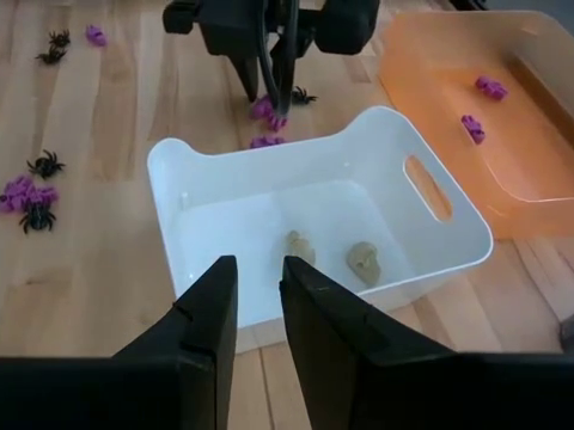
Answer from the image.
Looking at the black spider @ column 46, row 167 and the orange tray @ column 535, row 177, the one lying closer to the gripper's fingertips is the black spider.
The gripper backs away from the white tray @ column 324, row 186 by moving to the left.
